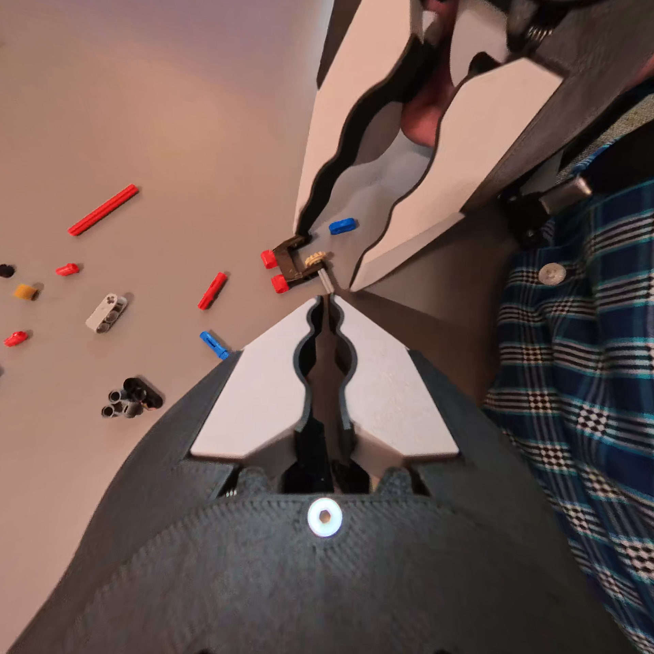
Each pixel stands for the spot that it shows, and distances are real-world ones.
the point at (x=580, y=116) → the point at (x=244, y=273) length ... 149 millimetres
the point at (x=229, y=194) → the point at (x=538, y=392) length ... 191 millimetres
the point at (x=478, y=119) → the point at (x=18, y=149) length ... 274 millimetres
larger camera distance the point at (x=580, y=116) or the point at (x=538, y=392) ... the point at (x=538, y=392)
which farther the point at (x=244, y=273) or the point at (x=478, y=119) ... the point at (x=244, y=273)
